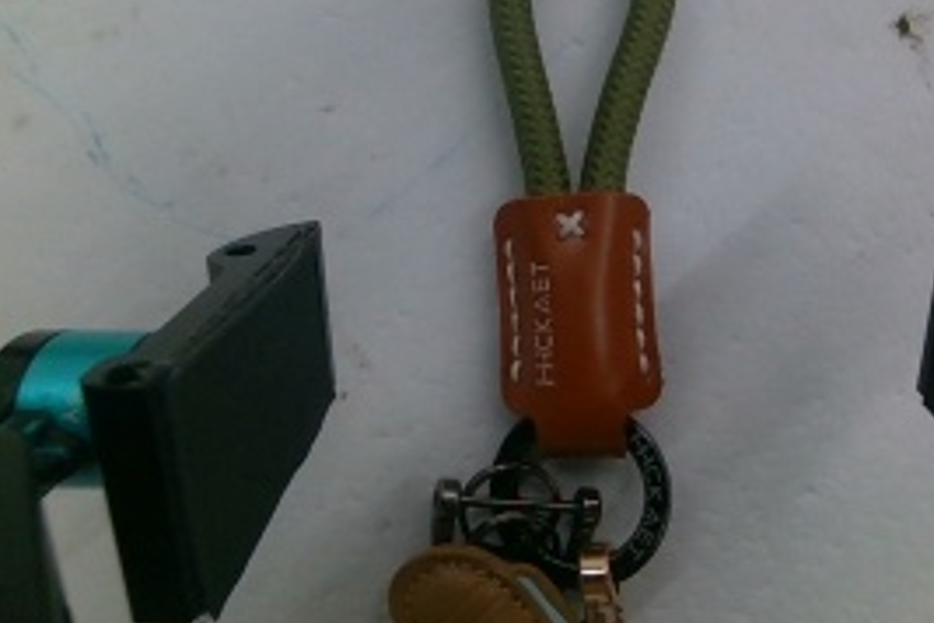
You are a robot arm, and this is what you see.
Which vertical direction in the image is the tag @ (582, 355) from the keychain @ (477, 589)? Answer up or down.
up
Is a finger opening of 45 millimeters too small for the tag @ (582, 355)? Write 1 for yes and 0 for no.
0
